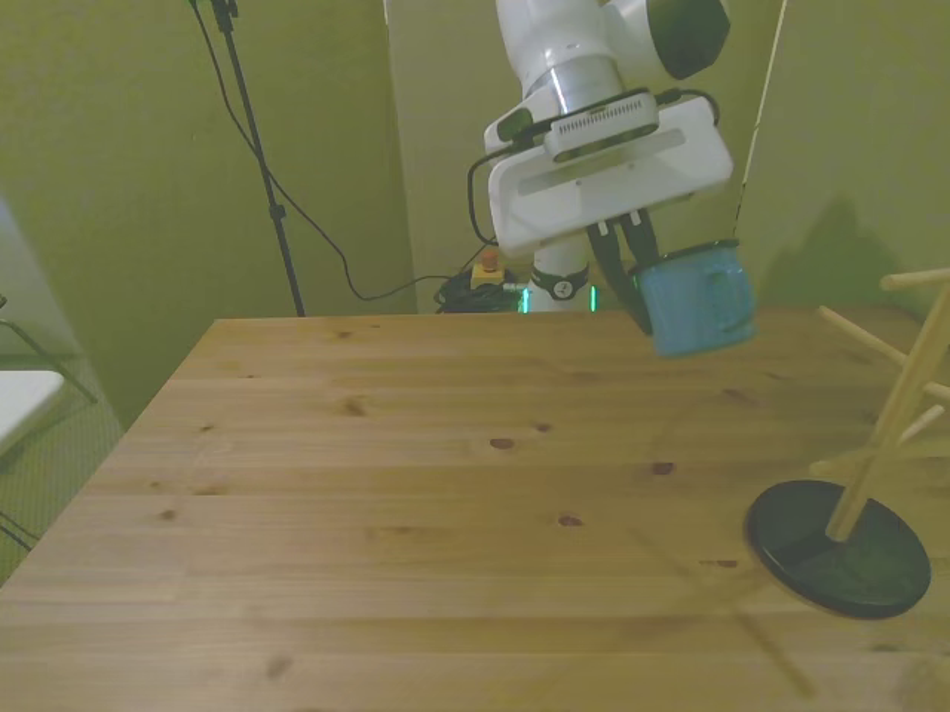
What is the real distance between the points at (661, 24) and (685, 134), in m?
0.115
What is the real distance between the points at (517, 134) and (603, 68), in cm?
8.5
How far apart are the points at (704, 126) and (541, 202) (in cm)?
14.4
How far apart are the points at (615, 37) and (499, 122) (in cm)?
15.2
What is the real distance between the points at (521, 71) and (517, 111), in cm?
5.3
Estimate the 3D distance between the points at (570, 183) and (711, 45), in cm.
19.2
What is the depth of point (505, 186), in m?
0.489
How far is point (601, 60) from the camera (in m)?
0.472
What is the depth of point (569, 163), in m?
0.487
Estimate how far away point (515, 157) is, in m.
0.487
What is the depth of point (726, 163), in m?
0.468
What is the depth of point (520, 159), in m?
0.488
